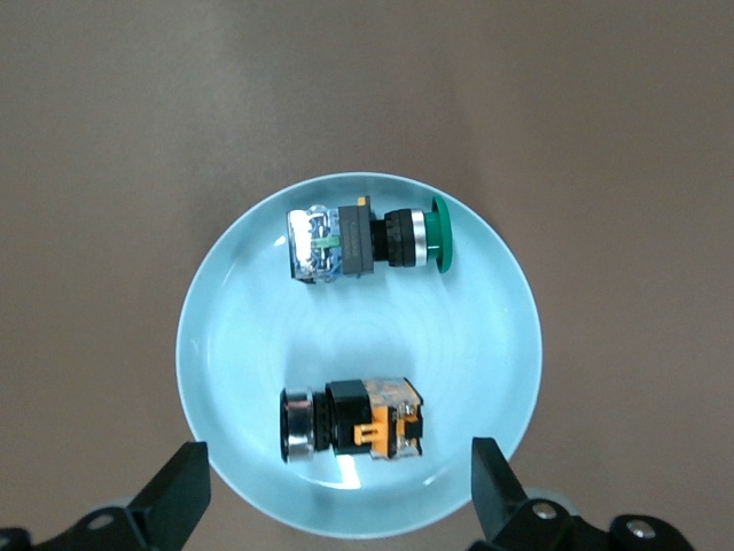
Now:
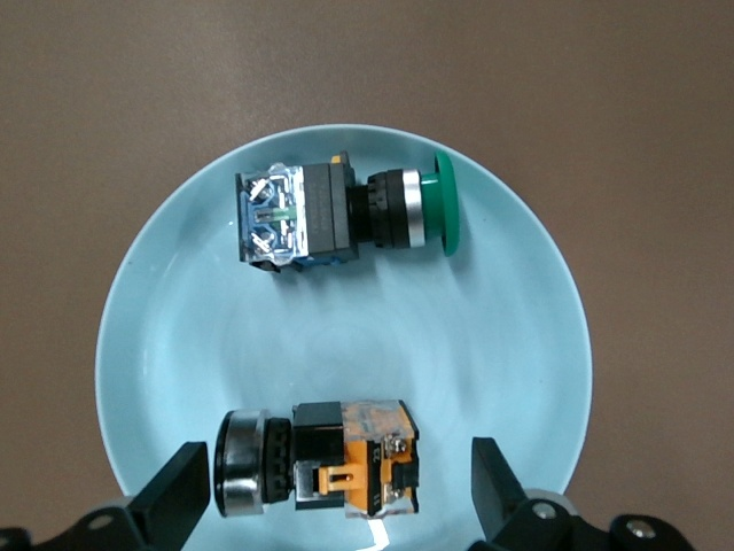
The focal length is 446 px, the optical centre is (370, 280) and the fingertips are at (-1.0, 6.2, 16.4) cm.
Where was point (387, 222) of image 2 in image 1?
[400, 250]
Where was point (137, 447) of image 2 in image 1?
[203, 414]
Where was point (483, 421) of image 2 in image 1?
[463, 391]
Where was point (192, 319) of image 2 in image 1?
[243, 317]
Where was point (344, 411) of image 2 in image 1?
[366, 386]
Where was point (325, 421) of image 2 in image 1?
[354, 394]
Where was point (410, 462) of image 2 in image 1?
[416, 421]
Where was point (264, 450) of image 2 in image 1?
[314, 415]
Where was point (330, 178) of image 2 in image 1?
[359, 217]
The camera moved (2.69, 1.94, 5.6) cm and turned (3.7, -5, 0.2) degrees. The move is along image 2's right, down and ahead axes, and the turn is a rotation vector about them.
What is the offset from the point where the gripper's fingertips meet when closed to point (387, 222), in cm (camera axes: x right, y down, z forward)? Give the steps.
Same point in image 1: (400, 250)
Lens distortion: small
Without the rotation = (400, 250) rotated by (-3.7, 5, -0.2) degrees = (439, 279)
Disparity in y = 279 - 222 = 57 px
Pixels from centre = 279 - 280 = -1 px
Depth = (focal length * move down - pixels from centre * move ahead) / disparity = (446 * 1.94 - (-1) * 5.6) / 57 = (865.24 - (-5.6)) / 57 = 870.84 / 57 = 15.3 cm
Right of the camera = (x - centre x) * depth / focal length = (387 - 370) * 15.3 / 446 = 0.6 cm
Down from the camera = (y - centre y) * depth / focal length = (222 - 280) * 15.3 / 446 = -2.0 cm
Offset = (right, down, depth) - fingertips = (0.6, -2.0, 15.3) - (-1.0, 6.2, 16.4) = (1.6, -8.2, -1.1) cm
Between the fingers? no
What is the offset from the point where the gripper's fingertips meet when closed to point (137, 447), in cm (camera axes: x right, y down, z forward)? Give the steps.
Same point in image 1: (203, 414)
Lens distortion: small
Without the rotation = (203, 414) rotated by (-3.7, 5, -0.2) degrees = (244, 442)
Disparity in x = 244 - 137 = 107 px
Pixels from centre = 244 - 370 = -126 px
Depth = (focal length * move right - pixels from centre * move ahead) / disparity = (446 * 2.69 - (-126) * 5.6) / 107 = (1199.74 - (-705.6)) / 107 = 1905.34 / 107 = 17.8 cm
Right of the camera: about -9.4 cm
Down from the camera: about 6.8 cm
Offset = (right, down, depth) - fingertips = (-9.4, 6.8, 17.8) - (-1.0, 6.2, 16.4) = (-8.4, 0.6, 1.4) cm
Between the fingers? no
